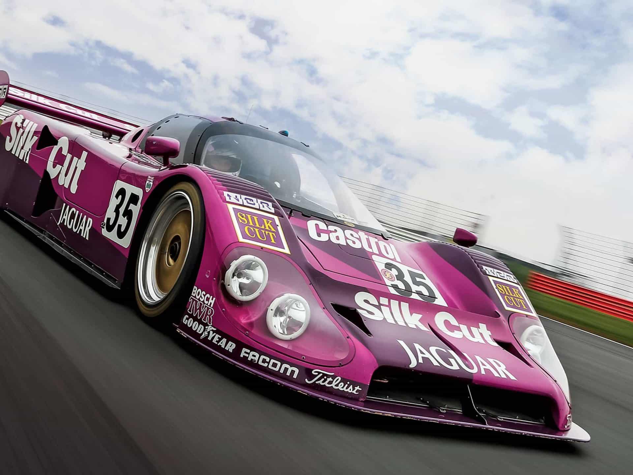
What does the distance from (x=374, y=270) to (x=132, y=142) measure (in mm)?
2328

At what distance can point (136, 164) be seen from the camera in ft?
12.9

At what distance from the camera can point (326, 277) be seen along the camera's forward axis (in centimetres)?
302

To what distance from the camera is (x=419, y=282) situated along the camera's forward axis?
3516 millimetres

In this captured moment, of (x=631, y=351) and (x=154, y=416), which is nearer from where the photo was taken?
(x=154, y=416)

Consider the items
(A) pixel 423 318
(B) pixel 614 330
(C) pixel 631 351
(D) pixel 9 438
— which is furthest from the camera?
(B) pixel 614 330

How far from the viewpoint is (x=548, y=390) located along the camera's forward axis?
3.03m

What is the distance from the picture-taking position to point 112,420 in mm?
2029

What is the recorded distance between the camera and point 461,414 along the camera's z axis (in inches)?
108

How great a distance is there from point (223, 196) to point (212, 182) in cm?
14

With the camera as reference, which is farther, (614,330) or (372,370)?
(614,330)

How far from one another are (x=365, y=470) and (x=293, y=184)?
224cm

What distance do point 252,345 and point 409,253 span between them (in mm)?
1608

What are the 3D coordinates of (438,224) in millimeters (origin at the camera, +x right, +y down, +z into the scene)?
(2272, -248, 12954)

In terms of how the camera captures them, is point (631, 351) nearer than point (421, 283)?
No

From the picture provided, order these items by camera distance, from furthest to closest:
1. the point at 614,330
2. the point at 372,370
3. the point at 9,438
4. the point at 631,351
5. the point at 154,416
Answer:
the point at 614,330 → the point at 631,351 → the point at 372,370 → the point at 154,416 → the point at 9,438

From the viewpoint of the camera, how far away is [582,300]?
35.2 ft

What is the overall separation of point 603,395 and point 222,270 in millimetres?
2745

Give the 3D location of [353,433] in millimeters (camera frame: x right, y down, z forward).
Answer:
(129, 691, 2438)

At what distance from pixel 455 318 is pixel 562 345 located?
10.5 feet

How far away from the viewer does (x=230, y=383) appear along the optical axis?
265cm

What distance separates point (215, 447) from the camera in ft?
6.69

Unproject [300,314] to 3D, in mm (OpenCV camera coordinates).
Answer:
(-63, 301, 2713)
